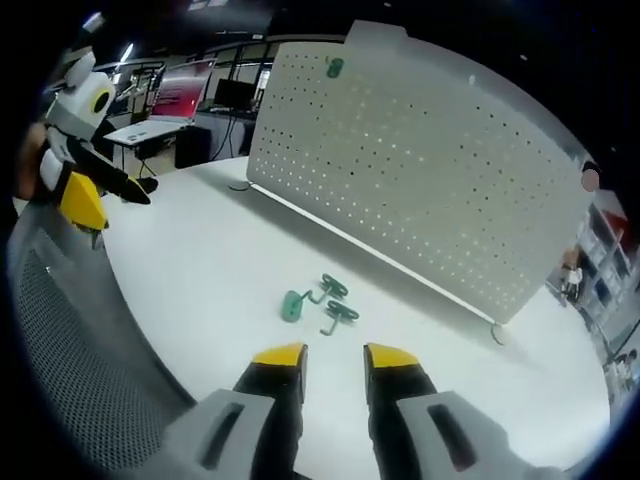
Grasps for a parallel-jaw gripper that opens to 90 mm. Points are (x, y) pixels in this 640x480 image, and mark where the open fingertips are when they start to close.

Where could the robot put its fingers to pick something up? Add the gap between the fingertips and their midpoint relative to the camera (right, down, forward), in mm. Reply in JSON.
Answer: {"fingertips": [[337, 325], [352, 304]], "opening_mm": 46, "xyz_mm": [17, 92, 270]}

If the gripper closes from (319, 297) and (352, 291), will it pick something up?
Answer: No

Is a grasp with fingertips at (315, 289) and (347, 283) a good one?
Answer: Yes

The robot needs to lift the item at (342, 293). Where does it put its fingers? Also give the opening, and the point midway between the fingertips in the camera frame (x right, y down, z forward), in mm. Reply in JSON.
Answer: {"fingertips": [[313, 282], [352, 293]], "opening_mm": 60, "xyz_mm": [1, 62, 301]}

